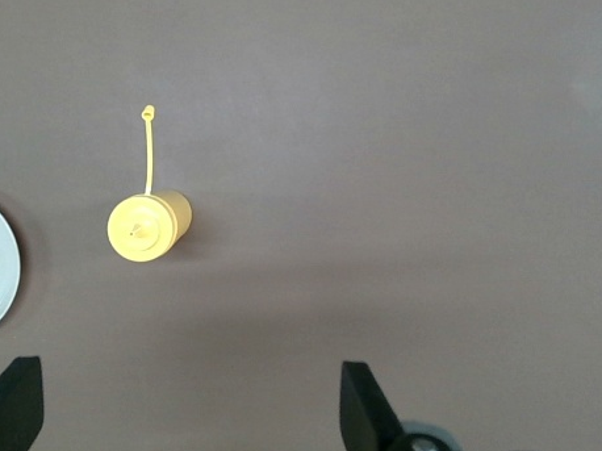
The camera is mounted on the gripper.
What distance is the yellow squeeze bottle from the camera at (centimeters)? Reply in plain English.

46.3 cm, roughly.

Tell me the sideways offset of the yellow squeeze bottle relative to the end effector. In centimeters, please. Reply in plain English.

For the yellow squeeze bottle: 5.9 cm to the left.

